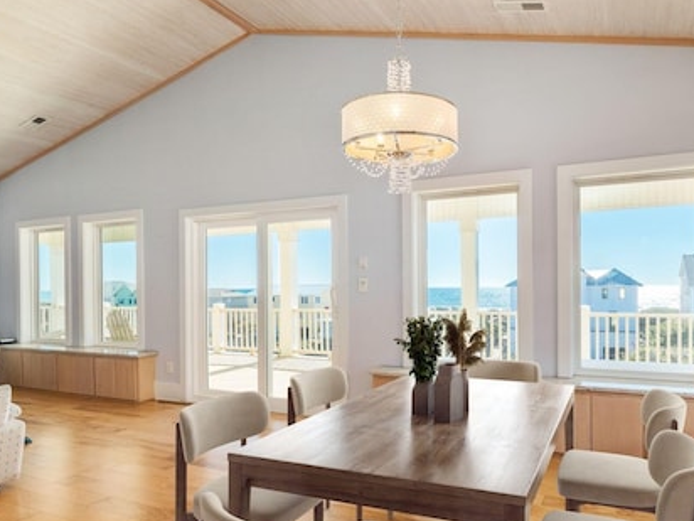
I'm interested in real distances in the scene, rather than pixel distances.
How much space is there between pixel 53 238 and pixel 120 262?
1417 millimetres

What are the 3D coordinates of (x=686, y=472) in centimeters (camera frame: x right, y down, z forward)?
(82, 51, 111)

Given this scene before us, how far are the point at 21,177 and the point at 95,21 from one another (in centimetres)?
339

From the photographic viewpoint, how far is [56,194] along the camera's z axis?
6820 mm

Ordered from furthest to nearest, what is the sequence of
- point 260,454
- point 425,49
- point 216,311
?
point 216,311
point 425,49
point 260,454

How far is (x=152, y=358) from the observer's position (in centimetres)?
578

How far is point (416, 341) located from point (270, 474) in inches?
29.4

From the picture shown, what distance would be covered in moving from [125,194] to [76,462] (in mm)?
3245

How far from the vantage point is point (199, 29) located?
16.5 ft

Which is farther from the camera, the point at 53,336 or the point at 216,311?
the point at 53,336

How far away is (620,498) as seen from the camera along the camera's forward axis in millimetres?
1753

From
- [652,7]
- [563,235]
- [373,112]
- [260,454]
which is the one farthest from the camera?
[563,235]

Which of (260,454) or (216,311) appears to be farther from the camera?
(216,311)

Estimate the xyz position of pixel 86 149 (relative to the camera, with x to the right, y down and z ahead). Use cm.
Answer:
(-303, -130, 652)

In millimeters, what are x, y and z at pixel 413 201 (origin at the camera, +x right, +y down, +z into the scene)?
(585, -495, 4292)

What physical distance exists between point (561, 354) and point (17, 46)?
208 inches

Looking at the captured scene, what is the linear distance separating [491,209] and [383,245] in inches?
38.6

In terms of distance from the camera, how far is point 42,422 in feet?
16.4

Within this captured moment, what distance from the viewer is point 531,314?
147 inches

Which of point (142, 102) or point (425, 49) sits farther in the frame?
point (142, 102)

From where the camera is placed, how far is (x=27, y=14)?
453 cm

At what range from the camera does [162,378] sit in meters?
5.75

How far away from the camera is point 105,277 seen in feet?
21.4
